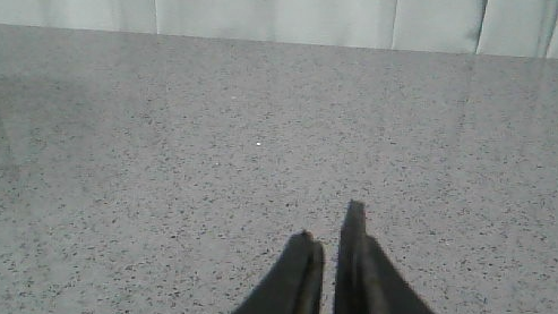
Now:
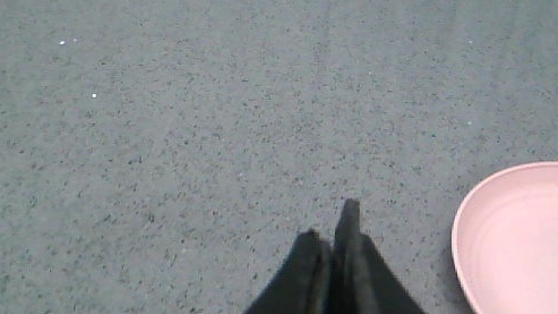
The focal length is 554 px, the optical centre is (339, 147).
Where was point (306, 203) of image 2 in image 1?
[453, 264]
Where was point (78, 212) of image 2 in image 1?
[241, 243]
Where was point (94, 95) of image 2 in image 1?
[258, 144]
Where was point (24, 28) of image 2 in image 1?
[202, 84]
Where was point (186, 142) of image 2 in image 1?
[338, 192]
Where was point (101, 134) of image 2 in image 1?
[263, 177]
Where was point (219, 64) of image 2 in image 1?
[368, 127]
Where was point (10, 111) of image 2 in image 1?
[188, 150]
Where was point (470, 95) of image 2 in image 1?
out of view
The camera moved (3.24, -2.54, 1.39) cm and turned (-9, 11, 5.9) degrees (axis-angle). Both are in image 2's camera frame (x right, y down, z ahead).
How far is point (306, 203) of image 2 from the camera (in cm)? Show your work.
Same point in image 1: (453, 264)
Lens distortion: small
Without the rotation = (453, 264) rotated by (9, -11, -5.9) degrees = (350, 167)
Shift in x = 350 - 306 = 44 px
Pixels from centre = 350 - 339 = 11 px
Depth = (focal length * move right - pixels from centre * move ahead) / shift = (554 * 3.24 - 11 * 1.39) / 44 = (1794.96 - 15.29) / 44 = 1779.67 / 44 = 40.4 cm
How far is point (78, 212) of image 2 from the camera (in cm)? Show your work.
Same point in image 1: (241, 243)
Lens distortion: small
Without the rotation = (241, 243) rotated by (9, -11, -5.9) degrees = (135, 173)
Shift in x = 135 - 78 = 57 px
Pixels from centre = 135 - 339 = -204 px
Depth = (focal length * move right - pixels from centre * move ahead) / shift = (554 * 3.24 - (-204) * 1.39) / 57 = (1794.96 - (-283.56)) / 57 = 2078.52 / 57 = 36.5 cm
